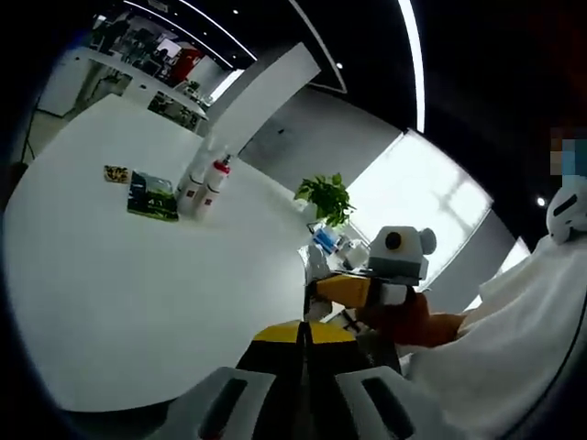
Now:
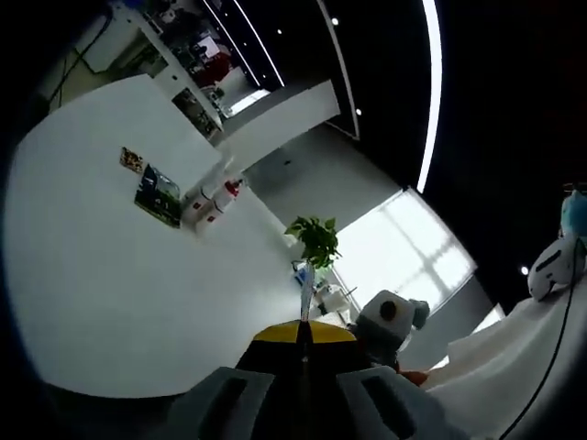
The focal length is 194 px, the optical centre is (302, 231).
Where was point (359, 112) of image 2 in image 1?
[339, 66]
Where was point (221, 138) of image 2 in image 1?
[208, 127]
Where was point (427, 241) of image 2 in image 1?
[439, 181]
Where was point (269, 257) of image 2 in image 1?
[281, 225]
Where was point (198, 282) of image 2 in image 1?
[208, 267]
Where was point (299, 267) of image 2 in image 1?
[315, 228]
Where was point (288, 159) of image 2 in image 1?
[282, 128]
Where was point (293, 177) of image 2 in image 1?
[290, 143]
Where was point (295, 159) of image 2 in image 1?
[289, 125]
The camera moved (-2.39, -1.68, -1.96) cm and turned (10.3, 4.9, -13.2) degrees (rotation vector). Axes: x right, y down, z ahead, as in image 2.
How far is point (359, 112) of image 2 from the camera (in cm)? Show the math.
Same point in image 1: (339, 66)
Lens distortion: too large to triangulate
Depth by eye ≈ 242.0 cm
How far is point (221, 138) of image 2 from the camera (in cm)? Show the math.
Same point in image 1: (208, 127)
Lens distortion: too large to triangulate
Depth by eye ≈ 239.0 cm
